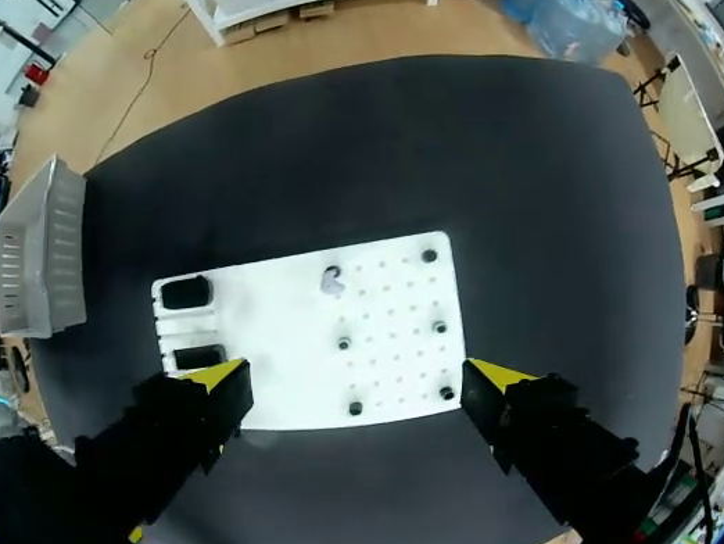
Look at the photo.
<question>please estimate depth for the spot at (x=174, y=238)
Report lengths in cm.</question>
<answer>26.1</answer>
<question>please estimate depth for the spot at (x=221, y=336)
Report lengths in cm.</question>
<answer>24.7</answer>
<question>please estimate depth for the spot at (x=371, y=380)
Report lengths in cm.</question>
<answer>23.9</answer>
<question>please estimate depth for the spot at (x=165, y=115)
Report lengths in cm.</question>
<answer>108.9</answer>
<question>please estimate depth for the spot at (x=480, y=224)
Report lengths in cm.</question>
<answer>24.3</answer>
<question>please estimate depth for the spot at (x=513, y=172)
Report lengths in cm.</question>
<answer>24.2</answer>
